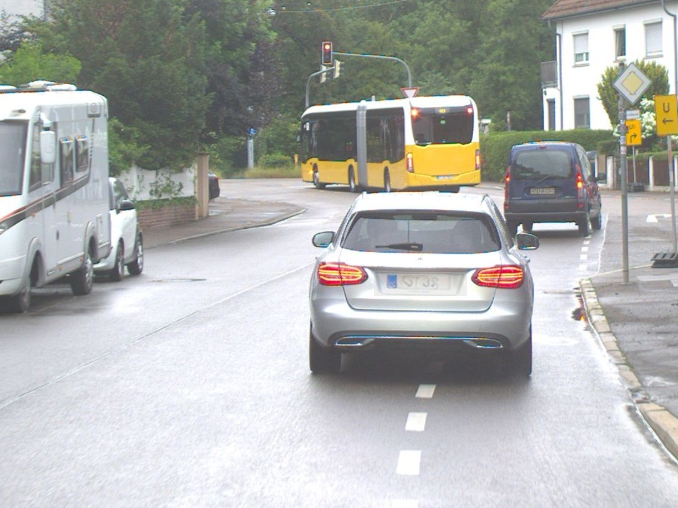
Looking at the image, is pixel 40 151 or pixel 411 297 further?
pixel 40 151

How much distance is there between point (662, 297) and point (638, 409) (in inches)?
440

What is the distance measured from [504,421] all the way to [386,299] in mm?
2070

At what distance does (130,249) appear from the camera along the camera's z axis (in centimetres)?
3082

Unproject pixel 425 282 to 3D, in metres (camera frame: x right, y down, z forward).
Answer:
(0.64, 0.21, 15.97)

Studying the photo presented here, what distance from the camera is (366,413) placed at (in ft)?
51.0

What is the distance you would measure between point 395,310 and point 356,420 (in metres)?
1.92

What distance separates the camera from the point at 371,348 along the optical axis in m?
16.1

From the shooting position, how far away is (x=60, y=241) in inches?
981

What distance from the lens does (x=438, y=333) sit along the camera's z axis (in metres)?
15.9

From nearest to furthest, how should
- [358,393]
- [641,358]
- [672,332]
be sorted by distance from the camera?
[358,393] < [641,358] < [672,332]

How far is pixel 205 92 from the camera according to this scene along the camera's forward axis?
53367mm

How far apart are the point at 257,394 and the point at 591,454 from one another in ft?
12.1

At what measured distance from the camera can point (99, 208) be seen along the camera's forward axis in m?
27.5

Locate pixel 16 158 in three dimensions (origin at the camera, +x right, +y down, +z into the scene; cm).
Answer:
(-442, -130, 2955)

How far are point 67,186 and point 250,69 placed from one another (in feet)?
104

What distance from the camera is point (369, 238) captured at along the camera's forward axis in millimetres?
16042

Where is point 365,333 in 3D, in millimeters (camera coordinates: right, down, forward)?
(197, 579, 15956)

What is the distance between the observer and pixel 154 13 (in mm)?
52599

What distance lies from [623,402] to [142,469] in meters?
4.84

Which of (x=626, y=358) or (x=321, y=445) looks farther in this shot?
(x=626, y=358)

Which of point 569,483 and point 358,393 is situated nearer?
point 569,483

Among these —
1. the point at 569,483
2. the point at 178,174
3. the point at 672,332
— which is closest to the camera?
the point at 569,483
